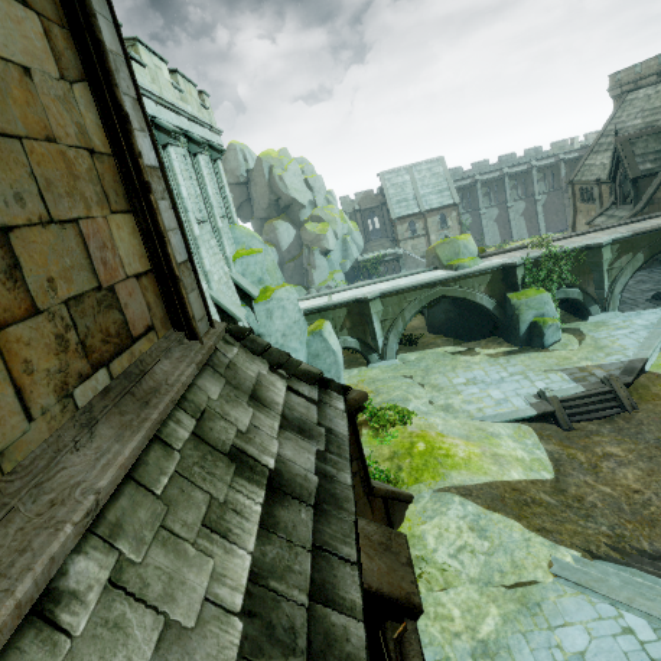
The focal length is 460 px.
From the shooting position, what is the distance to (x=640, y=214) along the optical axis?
36510 mm

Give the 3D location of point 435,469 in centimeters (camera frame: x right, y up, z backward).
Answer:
(397, -531, -1796)

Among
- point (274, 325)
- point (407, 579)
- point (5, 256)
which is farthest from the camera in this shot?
point (274, 325)

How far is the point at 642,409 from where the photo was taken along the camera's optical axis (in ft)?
70.1

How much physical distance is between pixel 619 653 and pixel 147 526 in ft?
44.6

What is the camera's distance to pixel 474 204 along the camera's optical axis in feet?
211

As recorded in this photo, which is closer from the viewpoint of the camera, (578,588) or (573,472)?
(578,588)

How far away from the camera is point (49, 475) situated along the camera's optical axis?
2225mm

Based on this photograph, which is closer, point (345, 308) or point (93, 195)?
point (93, 195)

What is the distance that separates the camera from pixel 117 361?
3201 millimetres

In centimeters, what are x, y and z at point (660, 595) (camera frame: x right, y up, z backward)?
(859, -691, -1258)

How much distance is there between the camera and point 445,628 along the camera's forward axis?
12.8 m

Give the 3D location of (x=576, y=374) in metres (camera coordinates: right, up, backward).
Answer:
(12.58, -2.23, -24.40)

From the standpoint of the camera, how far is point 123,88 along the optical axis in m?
3.99

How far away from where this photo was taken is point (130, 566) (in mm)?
2131

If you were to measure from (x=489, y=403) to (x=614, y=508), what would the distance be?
24.9ft

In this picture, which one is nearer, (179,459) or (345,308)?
(179,459)

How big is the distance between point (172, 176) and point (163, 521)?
12707 mm

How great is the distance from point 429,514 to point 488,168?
201ft

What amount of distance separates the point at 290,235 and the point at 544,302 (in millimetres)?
38170

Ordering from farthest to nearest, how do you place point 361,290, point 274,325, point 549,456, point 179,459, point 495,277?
point 361,290
point 495,277
point 549,456
point 274,325
point 179,459

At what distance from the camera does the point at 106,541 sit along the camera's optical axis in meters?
2.12

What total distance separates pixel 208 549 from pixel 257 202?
62.7 meters
